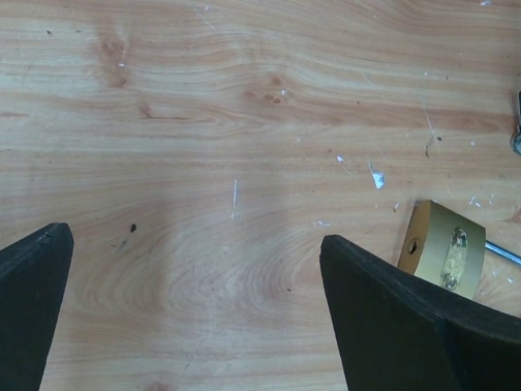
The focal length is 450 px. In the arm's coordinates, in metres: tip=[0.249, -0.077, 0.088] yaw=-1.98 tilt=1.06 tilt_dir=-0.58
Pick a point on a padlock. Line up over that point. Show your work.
Padlock: at (446, 244)
Where the gripper would land: (151, 245)
Offset right in the image: about 0.170 m
Offset up in the image: about 0.004 m
Image right, in the arm's axes = (cos(yaw), sin(yaw)) = (cos(-1.98), sin(-1.98)) = (-0.398, -0.917)
Image up, in the arm's axes = (-sin(yaw), cos(yaw)) = (0.917, -0.398)
Move = offset right * image right + offset up * image up = 0.170 * (-0.398, -0.917) + 0.004 * (0.917, -0.398) = (-0.064, -0.157) m
Goal = tip + move = (0.249, -0.077) + (-0.064, -0.157) = (0.185, -0.234) m
Distance to move = sqrt((-0.064)^2 + (-0.157)^2) = 0.170 m
Already lined up (within 0.02 m)? 0.170 >= 0.02, so no
